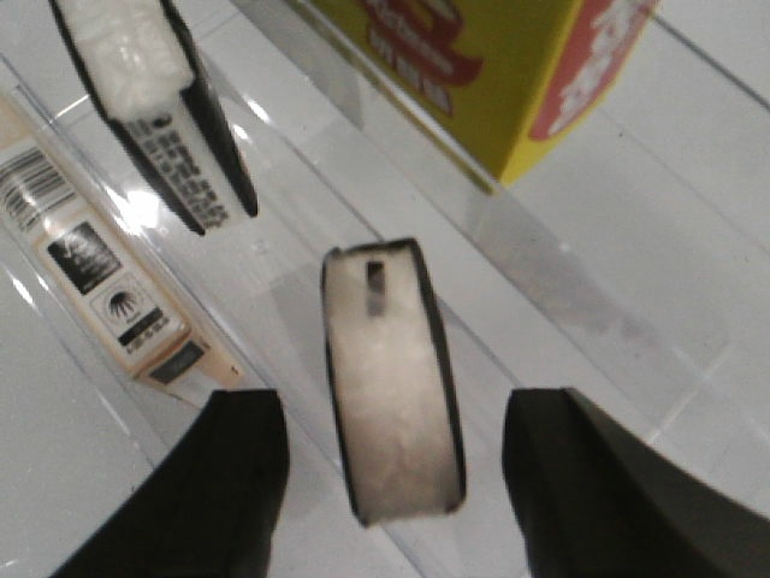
- Determine the length of the tissue. [centimeters]
= 5.5
- How wide do my fingers need to spread to hold the tissue (centimeters)?
= 2.5
- Ranking the tissue and the beige barcoded packet by distance from the camera, which comes out farther?
= beige barcoded packet
- How far apart, point to point, are the beige barcoded packet @ (104, 271) and the tissue @ (391, 375) (centimeters)?
= 11.6
